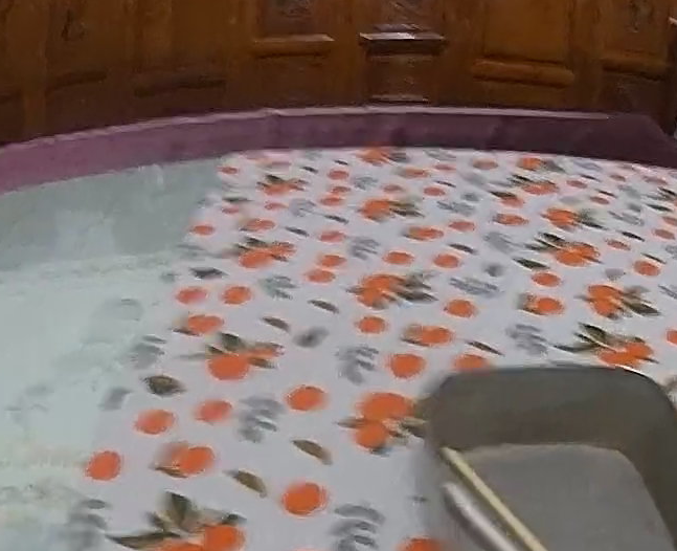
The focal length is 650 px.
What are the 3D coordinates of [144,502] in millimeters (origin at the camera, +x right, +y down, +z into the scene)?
(-103, 109, 307)

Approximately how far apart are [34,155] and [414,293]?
1098 millimetres

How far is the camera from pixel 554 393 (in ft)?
0.994

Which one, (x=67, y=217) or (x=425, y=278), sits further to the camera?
(x=67, y=217)

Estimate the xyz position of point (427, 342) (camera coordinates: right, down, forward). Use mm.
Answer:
(57, 42, 407)

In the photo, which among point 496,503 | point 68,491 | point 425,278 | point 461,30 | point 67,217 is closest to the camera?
point 496,503

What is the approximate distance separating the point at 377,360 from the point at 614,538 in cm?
18.0

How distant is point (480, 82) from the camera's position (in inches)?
50.94

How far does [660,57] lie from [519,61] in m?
0.314

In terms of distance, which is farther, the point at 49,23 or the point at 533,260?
the point at 49,23

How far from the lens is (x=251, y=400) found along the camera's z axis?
1.207 feet

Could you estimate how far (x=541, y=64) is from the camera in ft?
4.175

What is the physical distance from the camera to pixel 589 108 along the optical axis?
1.285m

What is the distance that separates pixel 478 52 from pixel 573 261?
0.907 metres

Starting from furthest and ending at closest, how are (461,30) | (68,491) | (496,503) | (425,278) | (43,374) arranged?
1. (461,30)
2. (425,278)
3. (43,374)
4. (68,491)
5. (496,503)

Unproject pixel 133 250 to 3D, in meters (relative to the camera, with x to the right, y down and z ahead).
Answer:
(-0.181, -0.030, 0.556)

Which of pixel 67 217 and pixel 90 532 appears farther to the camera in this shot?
pixel 67 217

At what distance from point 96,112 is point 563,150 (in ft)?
3.214

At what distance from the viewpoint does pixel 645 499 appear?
0.930 feet

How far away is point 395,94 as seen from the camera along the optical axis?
1315 mm

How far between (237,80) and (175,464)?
3.723 feet

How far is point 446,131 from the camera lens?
115.5 cm

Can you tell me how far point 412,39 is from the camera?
1.285m
